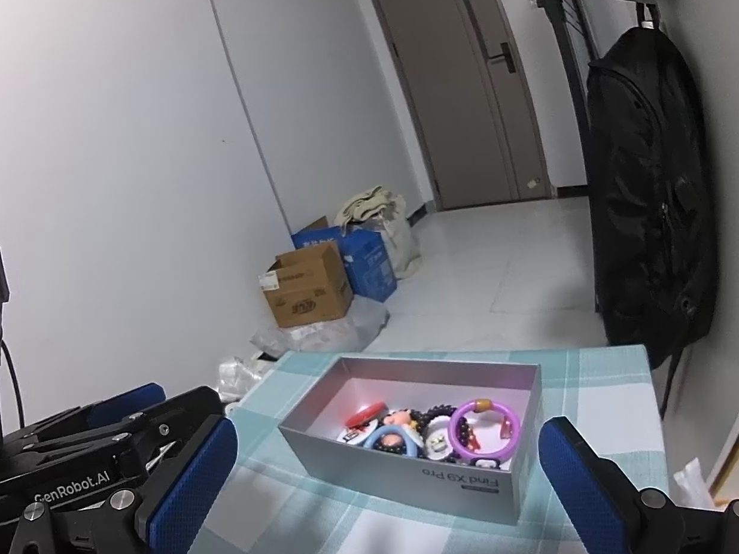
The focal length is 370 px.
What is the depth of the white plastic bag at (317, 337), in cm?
133.8
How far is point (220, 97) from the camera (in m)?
1.106
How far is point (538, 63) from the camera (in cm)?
179.3
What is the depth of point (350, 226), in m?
1.578
